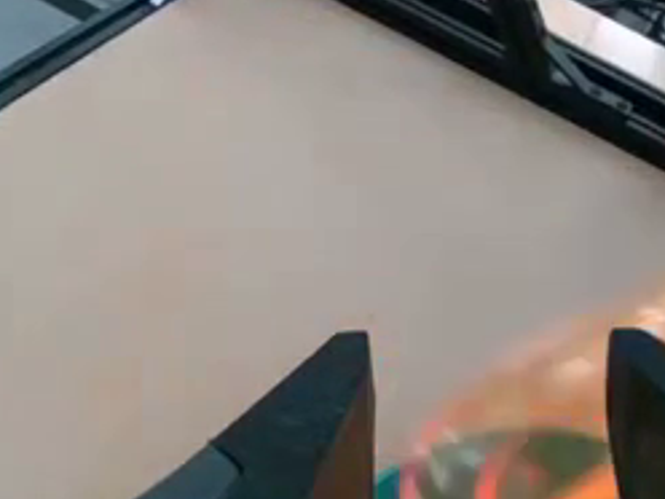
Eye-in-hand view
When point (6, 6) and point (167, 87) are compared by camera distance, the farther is point (6, 6).
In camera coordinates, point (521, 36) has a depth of sixty centimetres.
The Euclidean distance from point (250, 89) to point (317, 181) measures eight centimetres.
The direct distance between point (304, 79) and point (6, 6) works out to one hundred twenty centimetres.
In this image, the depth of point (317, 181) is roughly forty-nine centimetres.
